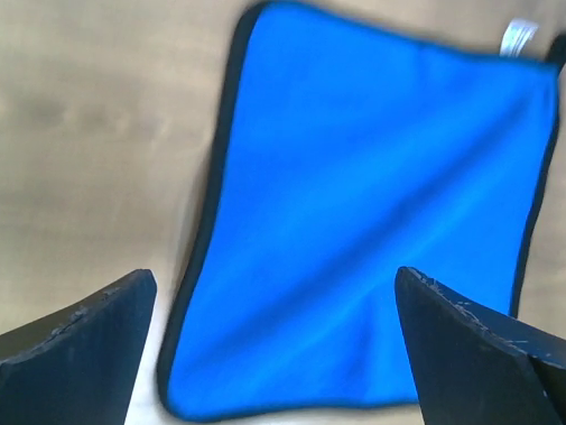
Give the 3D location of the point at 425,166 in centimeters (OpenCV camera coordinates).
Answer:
(10.3, -3.4, 31.7)

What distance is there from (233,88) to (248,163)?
0.046m

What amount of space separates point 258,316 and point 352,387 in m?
0.089

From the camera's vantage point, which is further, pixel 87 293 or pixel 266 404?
pixel 266 404

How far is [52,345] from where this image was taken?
8.2 centimetres

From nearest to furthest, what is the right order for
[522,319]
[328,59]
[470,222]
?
[328,59], [470,222], [522,319]

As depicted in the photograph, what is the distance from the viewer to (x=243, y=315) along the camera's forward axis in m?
0.272

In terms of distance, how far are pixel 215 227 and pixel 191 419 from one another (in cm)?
12.0

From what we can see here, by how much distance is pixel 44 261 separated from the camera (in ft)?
0.766

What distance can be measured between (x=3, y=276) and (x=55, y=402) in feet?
0.586

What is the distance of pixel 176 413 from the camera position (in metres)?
0.260

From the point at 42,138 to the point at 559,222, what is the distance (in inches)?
15.66

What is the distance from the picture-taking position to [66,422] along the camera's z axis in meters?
0.086

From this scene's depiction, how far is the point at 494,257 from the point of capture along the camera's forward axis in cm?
34.2

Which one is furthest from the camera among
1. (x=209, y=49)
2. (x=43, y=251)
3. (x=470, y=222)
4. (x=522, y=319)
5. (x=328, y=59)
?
(x=522, y=319)

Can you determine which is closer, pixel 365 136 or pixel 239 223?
pixel 239 223

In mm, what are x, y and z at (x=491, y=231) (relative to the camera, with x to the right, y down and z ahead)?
(162, 14, 340)

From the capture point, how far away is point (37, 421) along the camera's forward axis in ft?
0.247

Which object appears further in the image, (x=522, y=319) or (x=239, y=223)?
(x=522, y=319)

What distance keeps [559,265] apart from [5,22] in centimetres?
43.8

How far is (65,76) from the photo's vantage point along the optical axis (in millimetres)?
236

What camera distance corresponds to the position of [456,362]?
9.8 cm

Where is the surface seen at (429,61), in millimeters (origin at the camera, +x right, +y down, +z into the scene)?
(106, -110, 319)
